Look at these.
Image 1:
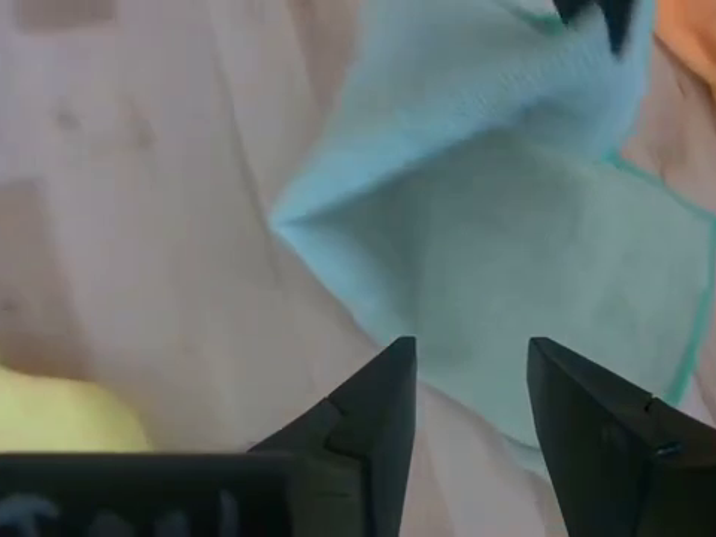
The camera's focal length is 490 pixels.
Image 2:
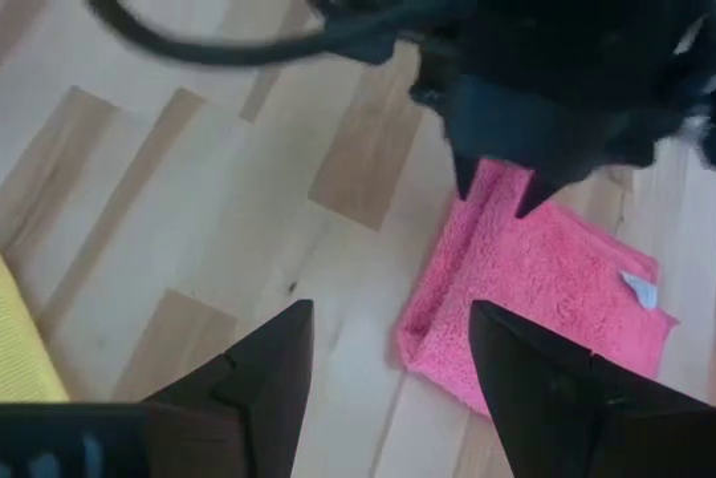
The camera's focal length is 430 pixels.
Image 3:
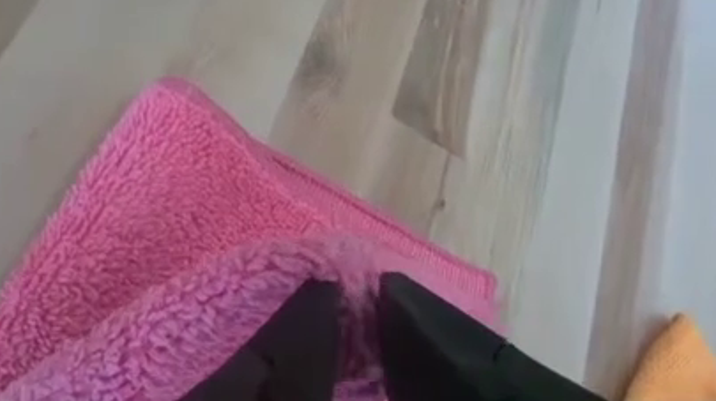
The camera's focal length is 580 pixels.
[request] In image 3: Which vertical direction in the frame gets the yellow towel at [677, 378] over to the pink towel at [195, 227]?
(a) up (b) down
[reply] (a)
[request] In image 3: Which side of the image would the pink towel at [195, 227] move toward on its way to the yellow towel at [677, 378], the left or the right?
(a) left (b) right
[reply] (b)
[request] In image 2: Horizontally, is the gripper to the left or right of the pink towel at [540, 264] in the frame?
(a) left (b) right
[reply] (a)
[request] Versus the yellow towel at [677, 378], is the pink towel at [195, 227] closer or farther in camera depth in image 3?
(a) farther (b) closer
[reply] (b)
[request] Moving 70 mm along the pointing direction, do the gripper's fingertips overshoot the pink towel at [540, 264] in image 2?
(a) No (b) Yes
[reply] (a)
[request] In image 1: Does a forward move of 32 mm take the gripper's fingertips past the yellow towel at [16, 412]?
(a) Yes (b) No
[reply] (b)
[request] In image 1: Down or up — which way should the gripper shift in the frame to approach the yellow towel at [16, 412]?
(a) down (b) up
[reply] (a)
